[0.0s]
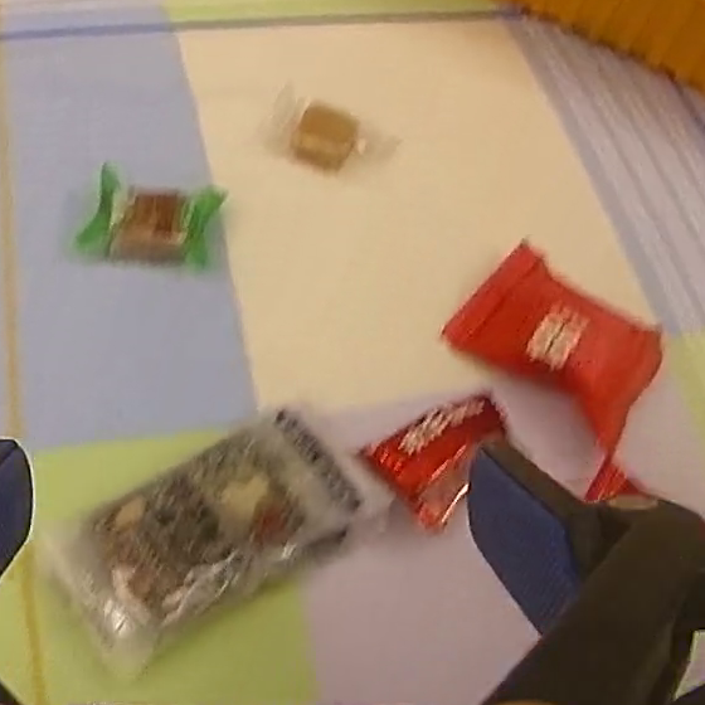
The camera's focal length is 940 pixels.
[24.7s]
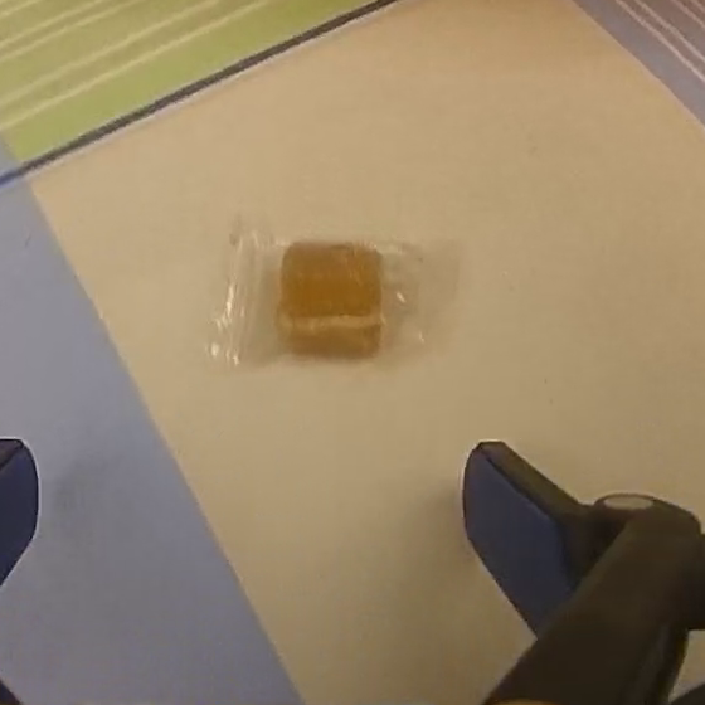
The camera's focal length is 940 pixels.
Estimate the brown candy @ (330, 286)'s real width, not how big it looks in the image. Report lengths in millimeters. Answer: ~22 mm
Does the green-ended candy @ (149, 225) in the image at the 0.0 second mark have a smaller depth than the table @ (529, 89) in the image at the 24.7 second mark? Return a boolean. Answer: false
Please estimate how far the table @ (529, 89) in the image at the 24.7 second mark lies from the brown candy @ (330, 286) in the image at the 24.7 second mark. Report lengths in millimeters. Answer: ~79 mm
